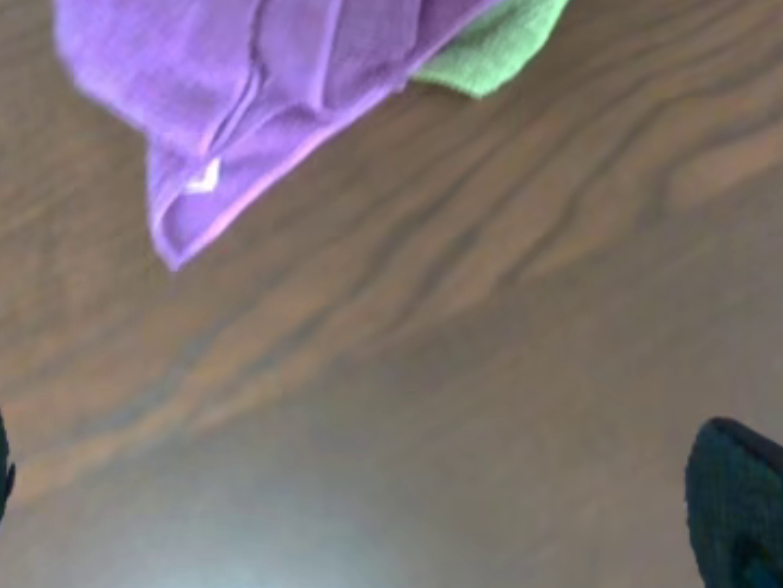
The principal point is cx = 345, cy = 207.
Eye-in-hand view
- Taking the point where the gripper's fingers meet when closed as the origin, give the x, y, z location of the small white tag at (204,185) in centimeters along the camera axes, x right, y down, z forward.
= (-6.0, -4.4, 20.8)
